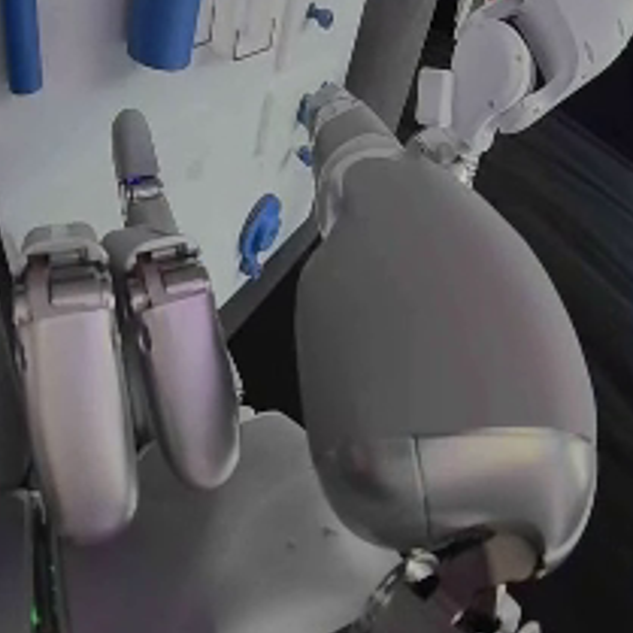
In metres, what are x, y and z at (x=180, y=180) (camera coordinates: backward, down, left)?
(-0.260, -0.073, 0.093)

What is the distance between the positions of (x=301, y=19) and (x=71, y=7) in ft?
0.646

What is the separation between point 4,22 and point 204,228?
0.739ft

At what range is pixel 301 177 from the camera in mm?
452

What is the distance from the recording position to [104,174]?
0.195 metres

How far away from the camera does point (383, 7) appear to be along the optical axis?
0.424m

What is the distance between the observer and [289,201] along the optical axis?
0.456m

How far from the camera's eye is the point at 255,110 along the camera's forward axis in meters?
0.295

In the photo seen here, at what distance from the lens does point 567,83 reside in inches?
13.42

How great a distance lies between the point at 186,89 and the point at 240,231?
6.91 inches

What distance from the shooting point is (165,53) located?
15.4 cm

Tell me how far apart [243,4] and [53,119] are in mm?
125

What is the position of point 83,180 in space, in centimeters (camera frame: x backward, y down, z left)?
(-18.4, -5.3, 12.1)

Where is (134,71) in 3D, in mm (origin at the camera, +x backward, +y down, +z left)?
(-174, -97, 92)

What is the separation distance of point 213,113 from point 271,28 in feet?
0.206

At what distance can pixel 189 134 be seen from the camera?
0.241 metres

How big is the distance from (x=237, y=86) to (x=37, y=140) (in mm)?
150

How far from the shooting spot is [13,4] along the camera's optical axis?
0.095 m
